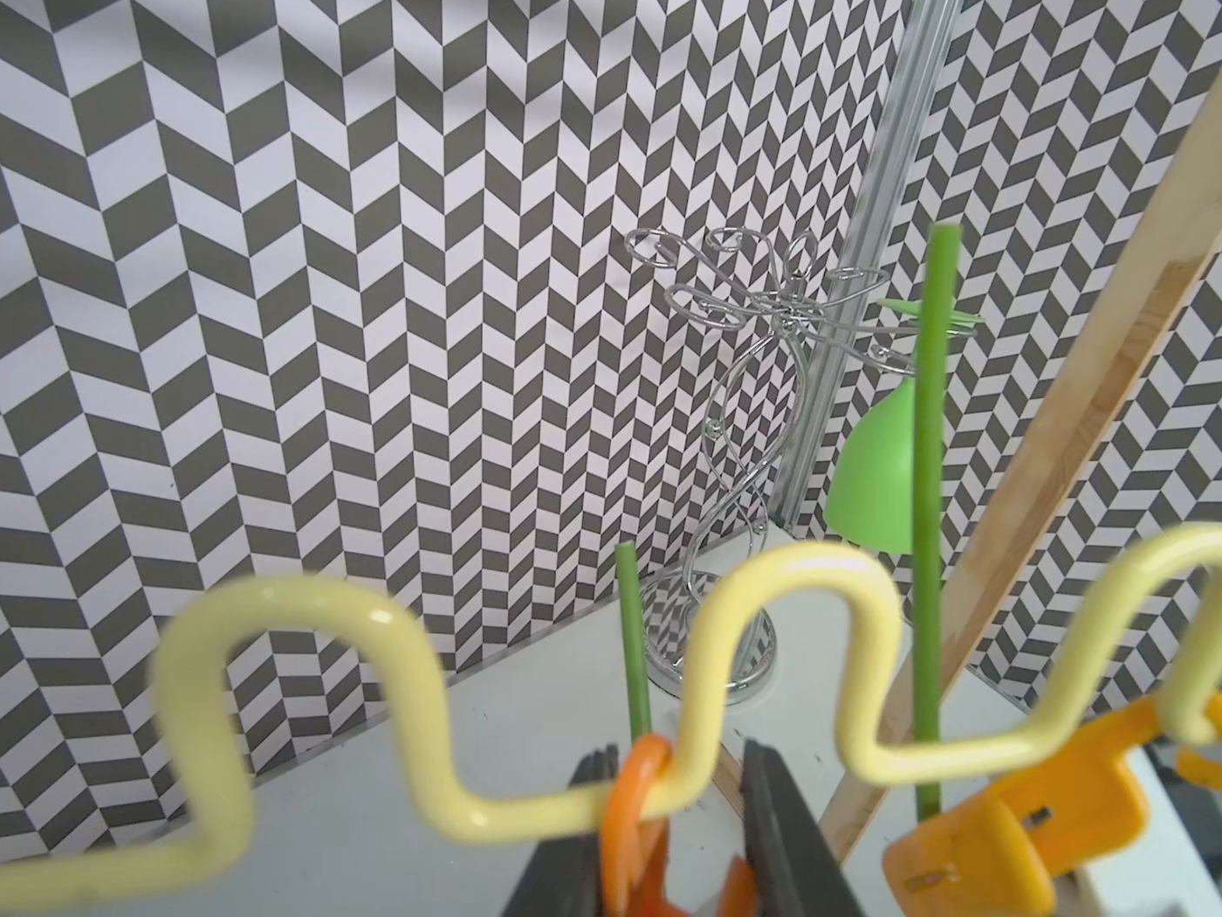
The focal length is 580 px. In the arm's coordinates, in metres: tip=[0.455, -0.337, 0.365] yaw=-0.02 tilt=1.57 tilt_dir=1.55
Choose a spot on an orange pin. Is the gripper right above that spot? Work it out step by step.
Orange pin: pixel (629, 784)
Going straight down, the gripper lands at: (650, 763)
Gap right in the image ≈ -0.005 m
Gap up in the image ≈ -0.013 m
Image right, in the arm's axes = (cos(yaw), sin(yaw)) = (cos(-0.02), sin(-0.02)) = (1.000, -0.020)
Image up, in the arm's axes = (-sin(yaw), cos(yaw)) = (0.020, 1.000)
Move = gap right · image right + gap up · image up = -0.005 · (1.000, -0.020) + (-0.013) · (0.020, 1.000) = (-0.005, -0.013) m
New position = tip + move = (0.455, -0.337) + (-0.005, -0.013) = (0.450, -0.350) m
Distance to move = √((-0.005)² + (-0.013)²) = 0.014 m
Lined up (within 0.02 m)? 0.014 < 0.02, so yes
